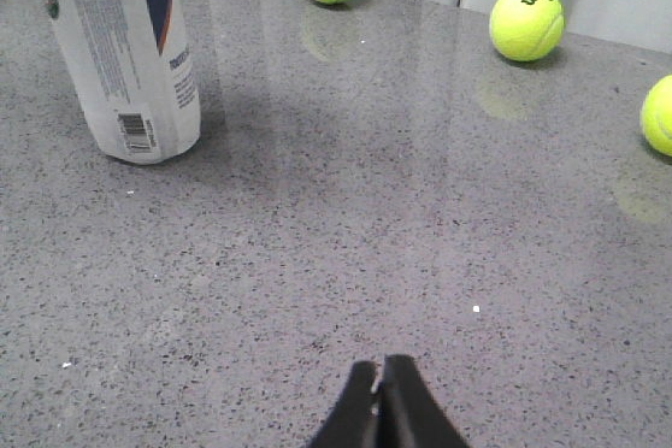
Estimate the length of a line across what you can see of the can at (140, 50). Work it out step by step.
Actual span ≈ 7.3 cm
Endpoints: (69, 73), (187, 35)
Span in the image = sqrt((187 - 69)^2 + (73 - 35)^2) = 124 px
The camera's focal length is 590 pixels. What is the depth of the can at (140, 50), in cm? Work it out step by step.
Depth = focal length * actual span / span in the image = 590 * 7.3 / 124 = 34.7 cm
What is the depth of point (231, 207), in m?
0.379
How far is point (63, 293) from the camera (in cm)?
31.7
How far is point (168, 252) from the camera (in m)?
0.346
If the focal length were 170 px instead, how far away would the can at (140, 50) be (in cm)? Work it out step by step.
Depth = focal length * actual span / span in the image = 170 * 7.3 / 124 = 10.0 cm
